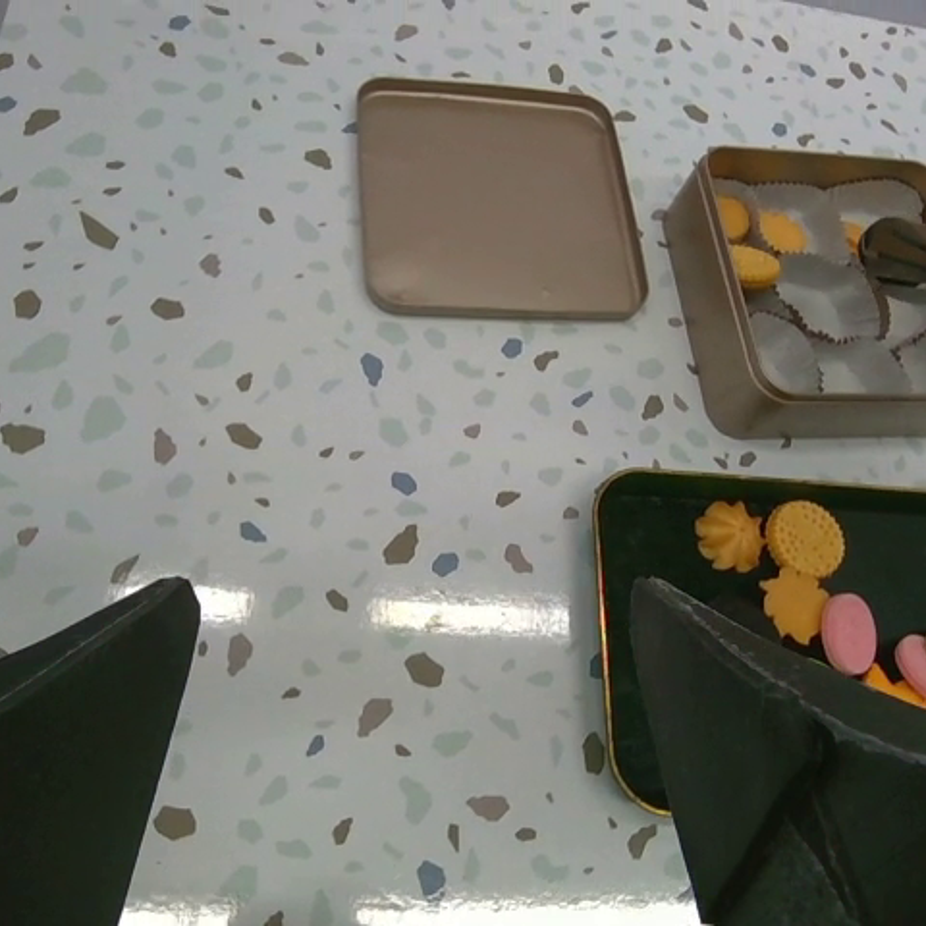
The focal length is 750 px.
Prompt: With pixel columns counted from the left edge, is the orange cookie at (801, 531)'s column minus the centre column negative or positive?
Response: Positive.

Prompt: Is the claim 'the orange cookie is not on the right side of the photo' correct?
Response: No.

